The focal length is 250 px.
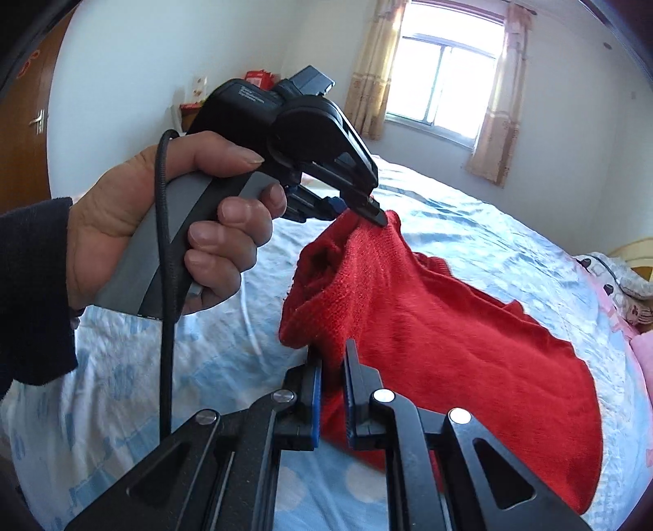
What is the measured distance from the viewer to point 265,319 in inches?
7.85

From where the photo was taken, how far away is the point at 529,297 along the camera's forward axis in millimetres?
329

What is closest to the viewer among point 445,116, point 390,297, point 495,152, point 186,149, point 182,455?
point 182,455

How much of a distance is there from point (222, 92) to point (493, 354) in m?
0.276

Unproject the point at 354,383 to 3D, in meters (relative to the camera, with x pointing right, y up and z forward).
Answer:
(0.009, -0.037, 0.084)

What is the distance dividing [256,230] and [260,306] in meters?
0.101

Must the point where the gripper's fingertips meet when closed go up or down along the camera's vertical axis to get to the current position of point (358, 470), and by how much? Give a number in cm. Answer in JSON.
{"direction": "down", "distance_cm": 7.4}

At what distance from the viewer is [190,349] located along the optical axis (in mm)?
157

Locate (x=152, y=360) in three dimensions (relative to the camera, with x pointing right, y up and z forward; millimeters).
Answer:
(-127, -57, 141)

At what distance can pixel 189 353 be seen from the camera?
0.504ft

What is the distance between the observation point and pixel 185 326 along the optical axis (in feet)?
0.563

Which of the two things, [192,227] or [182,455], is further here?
[192,227]

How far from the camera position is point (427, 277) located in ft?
0.879

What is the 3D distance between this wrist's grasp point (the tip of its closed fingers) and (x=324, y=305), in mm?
31

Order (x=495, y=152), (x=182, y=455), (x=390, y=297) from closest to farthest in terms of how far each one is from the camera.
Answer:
(x=182, y=455) < (x=390, y=297) < (x=495, y=152)

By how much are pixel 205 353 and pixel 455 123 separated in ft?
7.488

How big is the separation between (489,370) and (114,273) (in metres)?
0.257

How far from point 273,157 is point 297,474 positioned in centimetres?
17.3

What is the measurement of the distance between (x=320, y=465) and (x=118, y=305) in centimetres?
13.1

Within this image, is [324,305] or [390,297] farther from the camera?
[390,297]

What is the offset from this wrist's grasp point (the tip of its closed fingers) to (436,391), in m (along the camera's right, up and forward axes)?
(0.074, -0.041, 0.022)

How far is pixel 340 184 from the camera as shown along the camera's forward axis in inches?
5.96

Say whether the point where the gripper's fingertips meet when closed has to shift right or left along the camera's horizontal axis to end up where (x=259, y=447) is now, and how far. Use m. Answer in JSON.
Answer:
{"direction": "left", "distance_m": 0.019}

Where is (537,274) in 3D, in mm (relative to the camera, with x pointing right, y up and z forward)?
(485, 14, 435)

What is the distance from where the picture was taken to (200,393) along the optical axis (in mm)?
133

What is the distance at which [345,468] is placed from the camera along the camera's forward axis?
11.4cm

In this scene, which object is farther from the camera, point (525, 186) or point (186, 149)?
point (525, 186)
